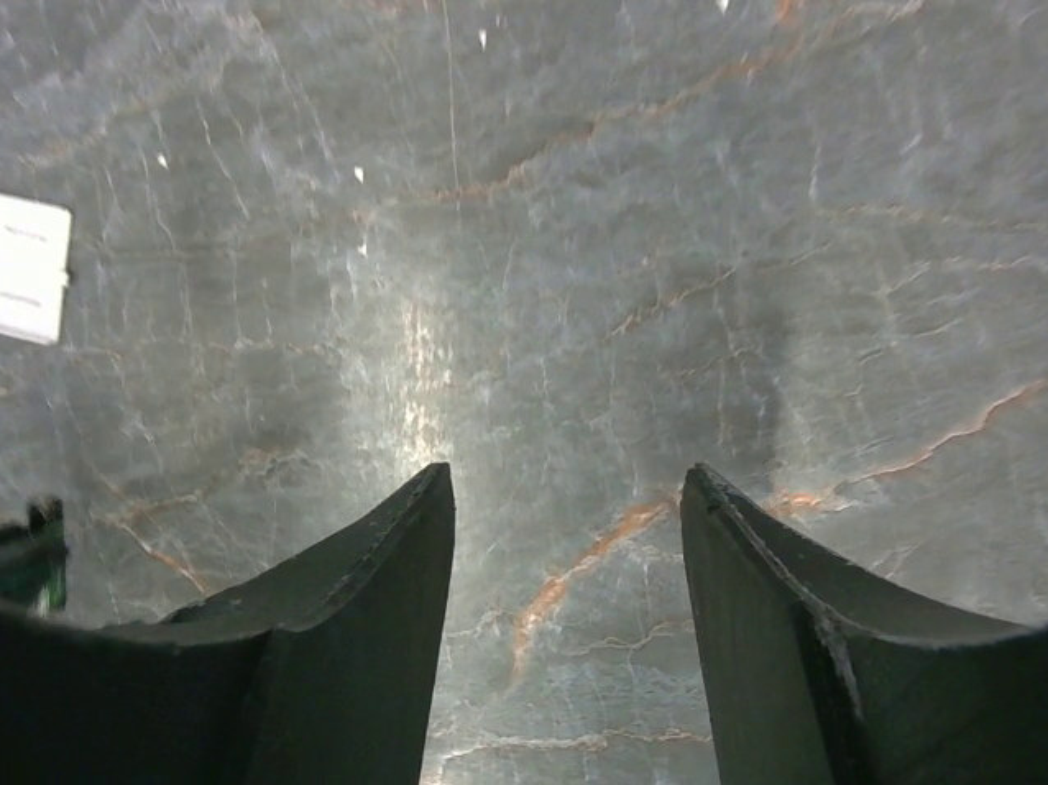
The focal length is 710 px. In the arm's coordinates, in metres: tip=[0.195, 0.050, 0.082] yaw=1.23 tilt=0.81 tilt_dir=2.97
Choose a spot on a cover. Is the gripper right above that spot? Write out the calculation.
Cover: at (13, 266)
Where the gripper would land: (611, 428)
Offset right in the image: about -0.214 m
Offset up in the image: about 0.053 m
Image right, in the arm's axes = (cos(yaw), sin(yaw)) = (cos(1.23), sin(1.23)) = (0.334, 0.942)
Image up, in the arm's axes = (-sin(yaw), cos(yaw)) = (-0.942, 0.334)
Move = offset right * image right + offset up * image up = -0.214 * (0.334, 0.942) + 0.053 * (-0.942, 0.334) = (-0.121, -0.184) m
Goal = tip + move = (0.195, 0.050) + (-0.121, -0.184) = (0.074, -0.134) m
Length of the move = sqrt((-0.121)^2 + (-0.184)^2) = 0.220 m
Lined up (within 0.02 m)? 0.220 >= 0.02, so no
